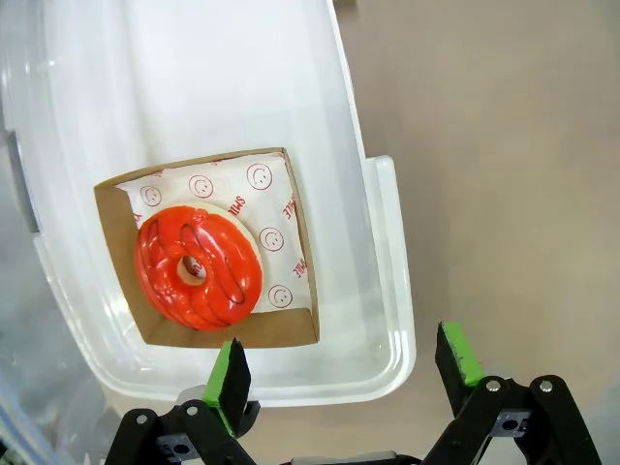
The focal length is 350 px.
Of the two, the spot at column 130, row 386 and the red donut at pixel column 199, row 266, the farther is the spot at column 130, row 386.
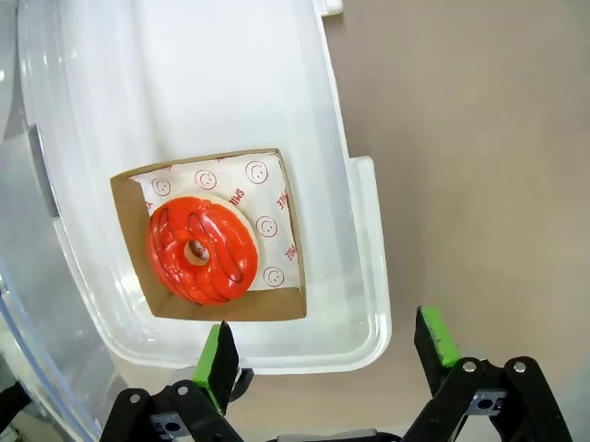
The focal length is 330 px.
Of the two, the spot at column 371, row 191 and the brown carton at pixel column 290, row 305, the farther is the brown carton at pixel column 290, row 305.
